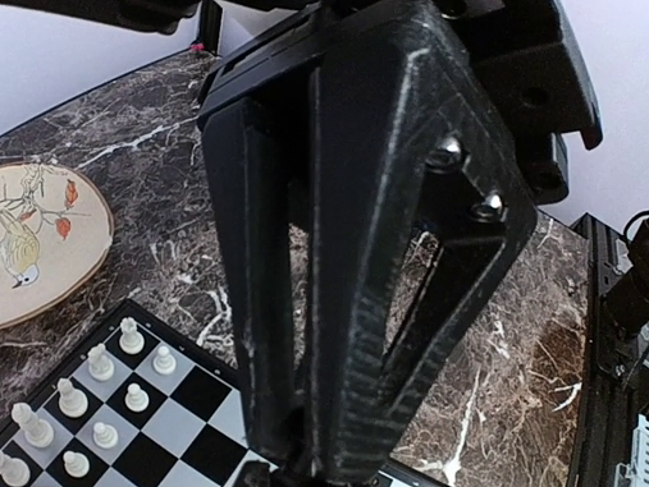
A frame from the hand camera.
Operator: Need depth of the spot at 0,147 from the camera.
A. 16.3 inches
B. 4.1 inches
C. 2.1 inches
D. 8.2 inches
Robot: A
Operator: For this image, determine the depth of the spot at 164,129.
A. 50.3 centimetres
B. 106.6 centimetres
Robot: A
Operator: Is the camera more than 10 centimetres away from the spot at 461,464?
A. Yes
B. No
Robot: A
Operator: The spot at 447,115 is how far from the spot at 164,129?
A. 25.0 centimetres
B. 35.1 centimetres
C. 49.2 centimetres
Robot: C
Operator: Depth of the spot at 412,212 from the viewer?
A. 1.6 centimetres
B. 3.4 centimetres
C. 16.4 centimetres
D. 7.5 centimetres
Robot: D
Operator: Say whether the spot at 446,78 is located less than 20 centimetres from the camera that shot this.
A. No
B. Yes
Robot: B
